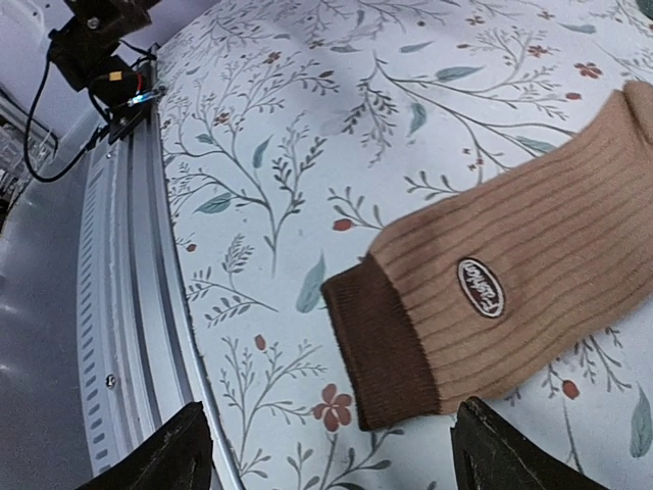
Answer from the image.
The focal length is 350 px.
Scanning the photo from its right edge to its left, does the centre come after or before the sock at <480, 286>?
=> After.
Which vertical edge of the frame is the closest one to the sock at <480, 286>, right or left?
=> Right.
